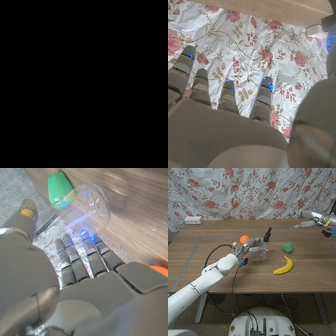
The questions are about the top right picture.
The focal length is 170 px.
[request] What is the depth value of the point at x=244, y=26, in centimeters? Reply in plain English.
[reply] I'd estimate 69.6cm.
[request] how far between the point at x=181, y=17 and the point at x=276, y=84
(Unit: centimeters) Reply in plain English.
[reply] Around 42.8cm.
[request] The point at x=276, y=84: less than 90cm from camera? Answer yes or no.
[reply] yes
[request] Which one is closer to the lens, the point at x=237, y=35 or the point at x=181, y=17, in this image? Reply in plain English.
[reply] The point at x=181, y=17 is nearer.
